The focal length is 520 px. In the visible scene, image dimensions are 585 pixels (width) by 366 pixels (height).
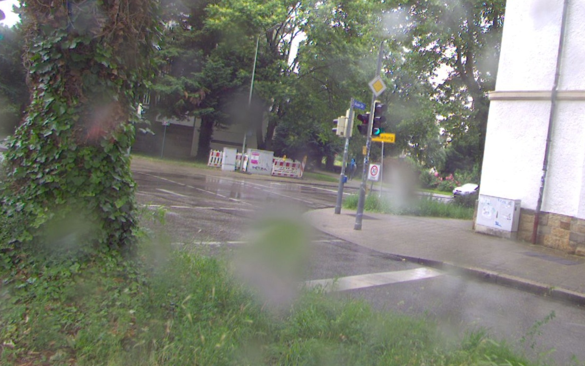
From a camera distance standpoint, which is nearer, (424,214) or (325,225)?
(325,225)

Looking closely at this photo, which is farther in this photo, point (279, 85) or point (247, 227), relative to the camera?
point (279, 85)

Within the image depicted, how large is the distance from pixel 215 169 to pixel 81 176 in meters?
28.4

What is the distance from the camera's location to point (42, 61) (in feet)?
114

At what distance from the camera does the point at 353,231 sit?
12.6 m

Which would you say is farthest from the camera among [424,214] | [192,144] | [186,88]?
[192,144]

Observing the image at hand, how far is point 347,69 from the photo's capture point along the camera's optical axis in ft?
114

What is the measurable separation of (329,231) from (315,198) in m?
9.72

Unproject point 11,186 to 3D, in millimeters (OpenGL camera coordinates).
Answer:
(-5928, -55, -12107)

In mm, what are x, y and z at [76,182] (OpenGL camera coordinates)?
(-1704, 10, -4451)

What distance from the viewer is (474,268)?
8962 millimetres

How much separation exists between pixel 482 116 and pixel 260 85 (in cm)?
1690

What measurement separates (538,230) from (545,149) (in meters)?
2.03

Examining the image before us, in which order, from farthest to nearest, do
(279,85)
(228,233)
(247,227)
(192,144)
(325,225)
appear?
(192,144) → (279,85) → (325,225) → (247,227) → (228,233)

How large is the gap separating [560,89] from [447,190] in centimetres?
3877

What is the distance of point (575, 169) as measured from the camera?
39.6 feet

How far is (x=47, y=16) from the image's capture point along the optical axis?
32426 millimetres

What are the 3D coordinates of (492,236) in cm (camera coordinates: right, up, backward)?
(536, -140, -1345)

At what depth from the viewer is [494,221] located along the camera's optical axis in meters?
13.5

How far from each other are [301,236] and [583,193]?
6828 mm

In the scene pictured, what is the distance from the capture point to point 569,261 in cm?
1078

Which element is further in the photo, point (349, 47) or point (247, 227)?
point (349, 47)

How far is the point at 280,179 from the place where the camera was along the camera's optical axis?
33.5 m
